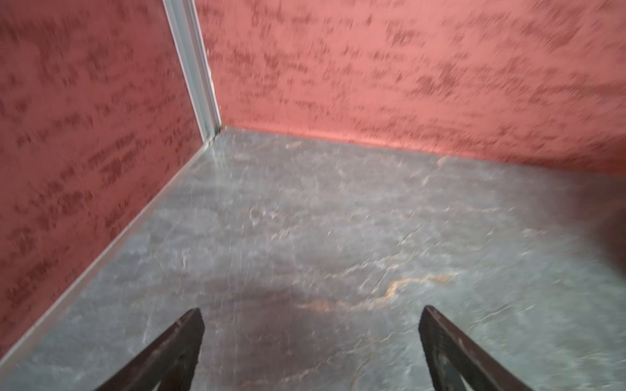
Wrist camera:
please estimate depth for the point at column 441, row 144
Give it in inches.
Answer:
17.5
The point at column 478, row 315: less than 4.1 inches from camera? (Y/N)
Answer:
N
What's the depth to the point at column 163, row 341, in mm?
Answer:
74
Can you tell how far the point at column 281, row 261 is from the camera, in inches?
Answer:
9.7
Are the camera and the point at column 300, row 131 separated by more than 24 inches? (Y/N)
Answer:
N
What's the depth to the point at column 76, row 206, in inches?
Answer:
10.2
